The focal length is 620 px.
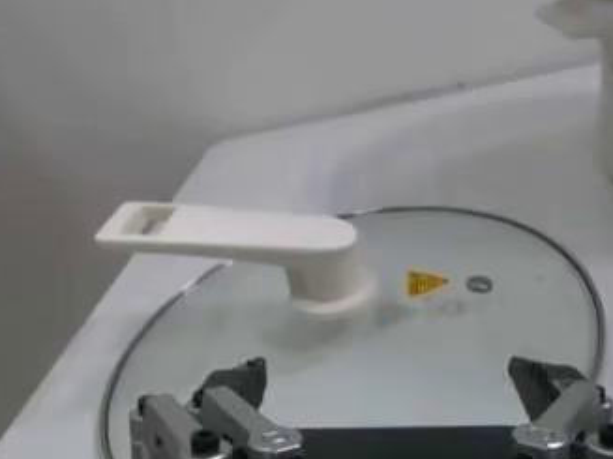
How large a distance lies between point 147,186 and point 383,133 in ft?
1.163

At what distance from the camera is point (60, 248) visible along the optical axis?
909mm

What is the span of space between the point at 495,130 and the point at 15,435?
1.532 feet

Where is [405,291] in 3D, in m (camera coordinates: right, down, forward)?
(0.063, 0.039, 0.387)

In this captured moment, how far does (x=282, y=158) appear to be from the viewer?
676mm

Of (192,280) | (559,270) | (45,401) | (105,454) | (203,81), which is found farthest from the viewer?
(203,81)

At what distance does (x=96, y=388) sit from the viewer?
0.391 m

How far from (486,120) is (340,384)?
15.02 inches

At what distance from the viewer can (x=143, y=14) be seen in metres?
0.744

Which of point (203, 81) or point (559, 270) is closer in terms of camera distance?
point (559, 270)

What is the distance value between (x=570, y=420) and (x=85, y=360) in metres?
0.345

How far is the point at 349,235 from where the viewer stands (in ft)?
1.121

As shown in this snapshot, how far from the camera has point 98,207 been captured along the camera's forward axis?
872 millimetres

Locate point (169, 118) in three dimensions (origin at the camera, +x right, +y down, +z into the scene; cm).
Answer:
(-17.3, -14.1, 80.1)

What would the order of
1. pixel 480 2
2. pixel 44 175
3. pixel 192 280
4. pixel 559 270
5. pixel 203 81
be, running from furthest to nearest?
pixel 44 175, pixel 203 81, pixel 480 2, pixel 192 280, pixel 559 270

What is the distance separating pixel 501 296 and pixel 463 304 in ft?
0.089

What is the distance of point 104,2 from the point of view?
2.443 feet

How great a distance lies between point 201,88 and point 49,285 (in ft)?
1.288

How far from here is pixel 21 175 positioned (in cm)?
86.2

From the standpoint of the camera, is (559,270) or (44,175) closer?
(559,270)

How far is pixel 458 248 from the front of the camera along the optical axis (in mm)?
417

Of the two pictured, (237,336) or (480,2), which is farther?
(480,2)

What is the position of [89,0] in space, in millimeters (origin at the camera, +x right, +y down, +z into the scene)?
(-255, -270, 746)
